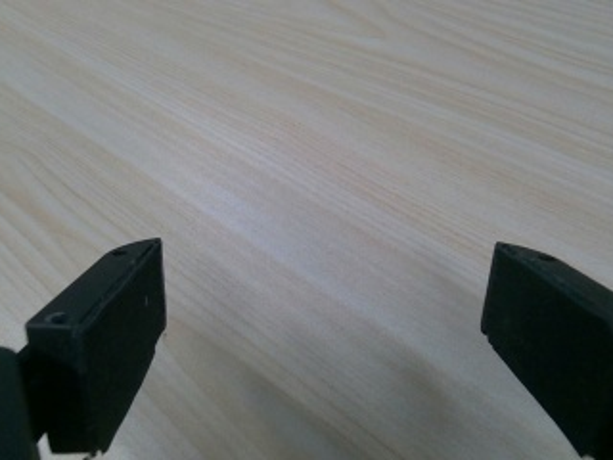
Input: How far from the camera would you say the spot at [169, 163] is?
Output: 16.7 centimeters
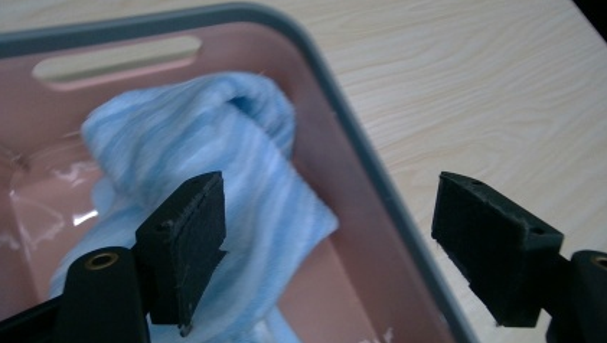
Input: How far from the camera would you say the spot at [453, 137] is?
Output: 30.7 centimeters
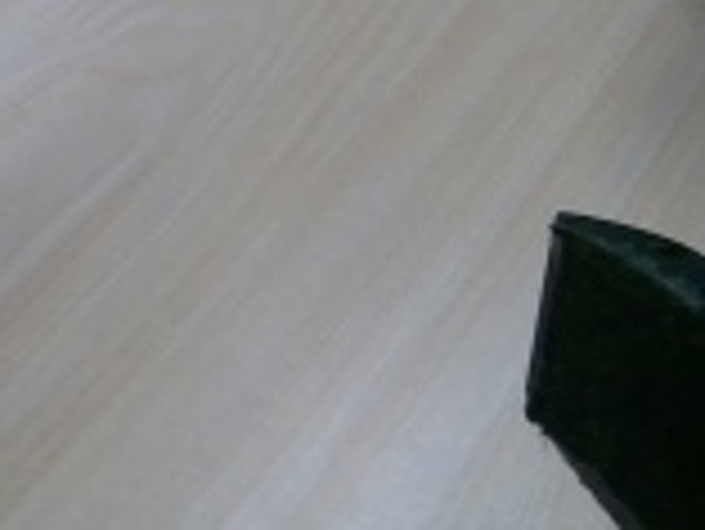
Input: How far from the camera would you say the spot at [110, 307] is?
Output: 24.2 centimeters
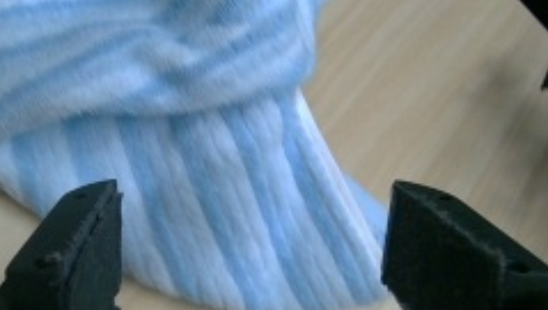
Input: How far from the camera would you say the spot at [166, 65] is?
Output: 15.6 centimeters
